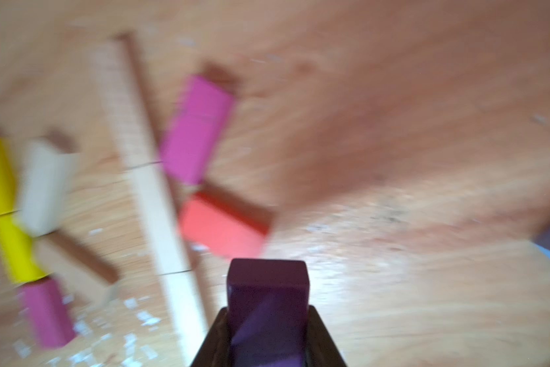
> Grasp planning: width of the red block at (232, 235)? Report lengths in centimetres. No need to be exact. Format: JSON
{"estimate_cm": 3}
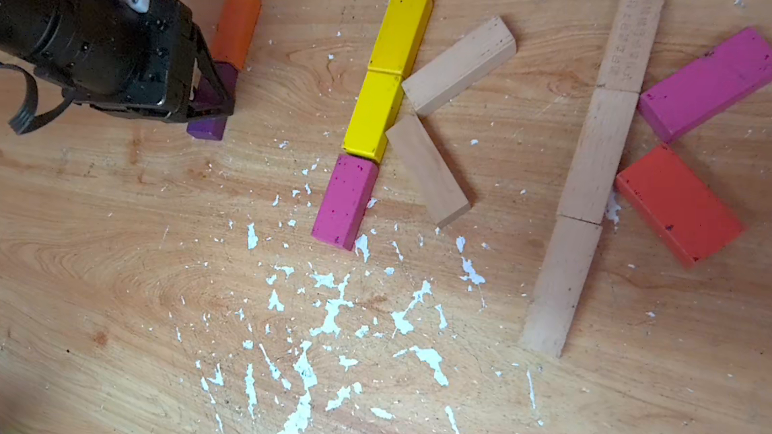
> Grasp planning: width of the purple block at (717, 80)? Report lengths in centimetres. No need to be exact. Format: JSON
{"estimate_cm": 3}
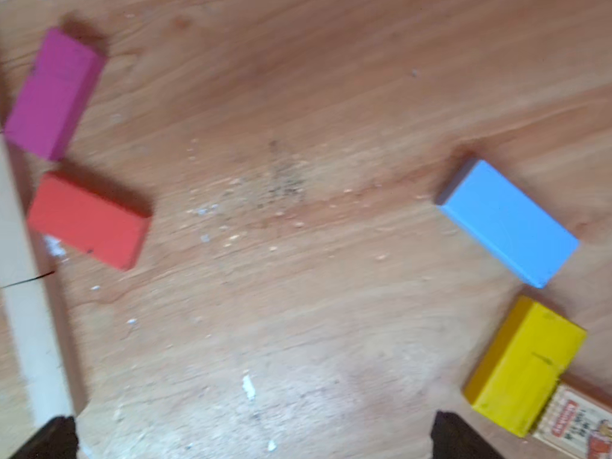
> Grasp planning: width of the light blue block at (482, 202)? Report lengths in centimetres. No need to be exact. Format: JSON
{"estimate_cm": 3}
